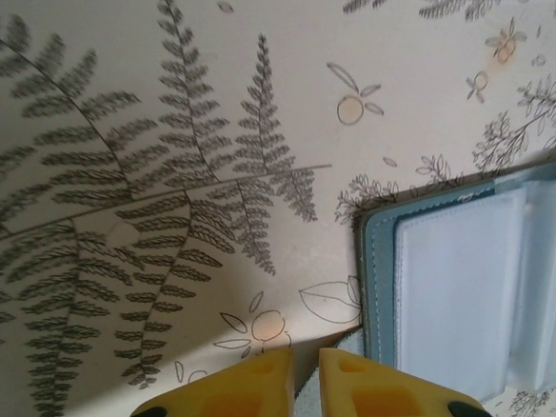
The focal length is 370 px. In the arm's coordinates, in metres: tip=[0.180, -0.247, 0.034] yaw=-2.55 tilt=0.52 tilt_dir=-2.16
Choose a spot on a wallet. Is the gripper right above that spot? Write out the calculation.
Wallet: pixel (482, 273)
Where the gripper would land: (274, 327)
Error right in the image ~ 0.078 m
Error up in the image ~ 0.005 m
Image right, in the arm's axes = (cos(yaw), sin(yaw)) = (cos(-2.55), sin(-2.55)) = (-0.830, -0.558)
Image up, in the arm's axes = (-sin(yaw), cos(yaw)) = (0.558, -0.830)
Move = error right * image right + error up * image up = 0.078 * (-0.830, -0.558) + 0.005 * (0.558, -0.830) = (-0.062, -0.048) m
Target = tip + move = (0.180, -0.247) + (-0.062, -0.048) = (0.118, -0.295) m
Distance to move = sqrt((-0.062)**2 + (-0.048)**2) = 0.078 m
Lined up (within 0.02 m)? 0.078 >= 0.02, so no
